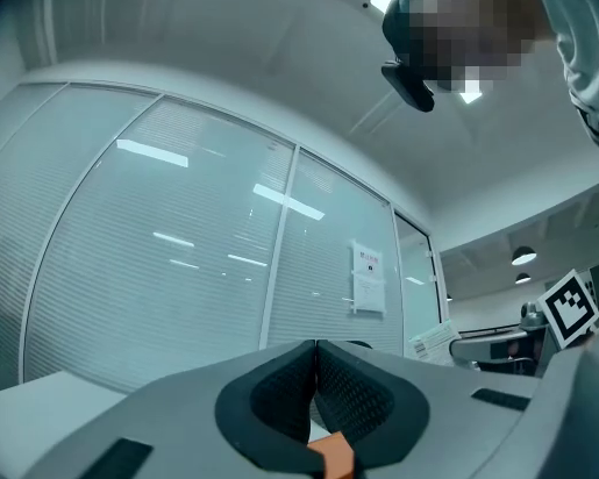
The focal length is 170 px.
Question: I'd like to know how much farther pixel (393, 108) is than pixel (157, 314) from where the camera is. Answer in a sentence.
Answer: Pixel (393, 108) is farther by 1.31 m.

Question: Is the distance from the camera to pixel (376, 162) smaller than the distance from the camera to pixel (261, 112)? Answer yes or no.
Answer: No

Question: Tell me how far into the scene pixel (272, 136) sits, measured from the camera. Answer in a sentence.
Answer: It's about 1.31 m away.

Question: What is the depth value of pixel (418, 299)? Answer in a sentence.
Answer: The camera is 1.56 m from pixel (418, 299).

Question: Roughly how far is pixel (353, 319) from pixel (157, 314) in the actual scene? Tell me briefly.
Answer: Approximately 1.06 m.

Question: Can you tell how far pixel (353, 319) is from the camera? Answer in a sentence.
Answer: It's roughly 1.02 m from the lens.

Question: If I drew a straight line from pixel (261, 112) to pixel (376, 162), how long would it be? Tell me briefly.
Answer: About 1.51 m, straight-line.

